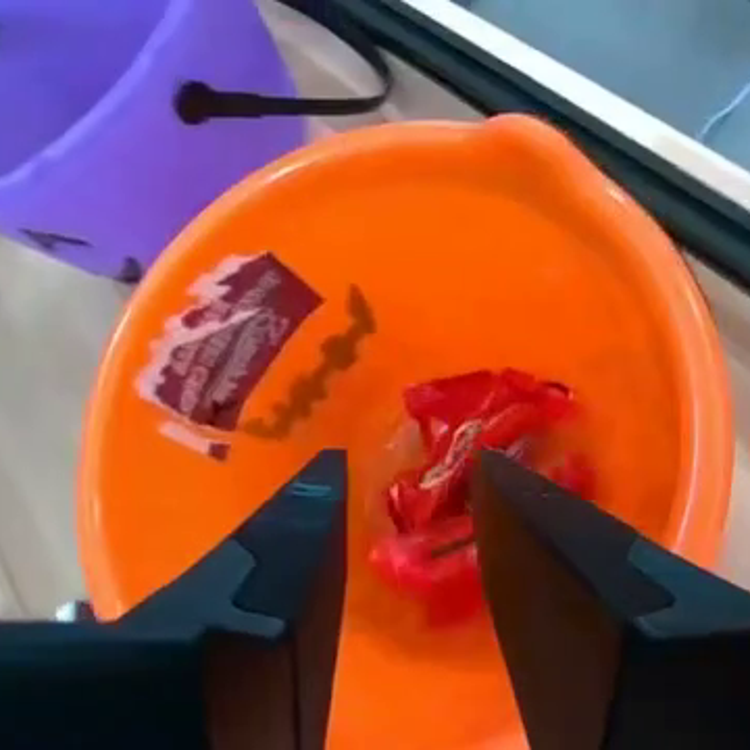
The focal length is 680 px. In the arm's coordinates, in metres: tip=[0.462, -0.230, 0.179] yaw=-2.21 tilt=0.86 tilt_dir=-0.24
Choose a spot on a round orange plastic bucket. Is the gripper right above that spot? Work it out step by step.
Round orange plastic bucket: pixel (432, 251)
Going straight down, the gripper lands at: (580, 590)
Offset right in the picture ≈ -0.021 m
Offset up in the picture ≈ 0.097 m
Picture right, in the arm's axes = (cos(yaw), sin(yaw)) = (cos(-2.21), sin(-2.21)) = (-0.597, -0.803)
Picture up, in the arm's axes = (-sin(yaw), cos(yaw)) = (0.803, -0.597)
Move = offset right · picture right + offset up · picture up = -0.021 · (-0.597, -0.803) + 0.097 · (0.803, -0.597) = (0.090, -0.041) m
New position = tip + move = (0.462, -0.230) + (0.090, -0.041) = (0.552, -0.271) m
Distance to move = √(0.090² + (-0.041)²) = 0.099 m
Lined up (within 0.02 m)? 0.099 ≥ 0.02, so no
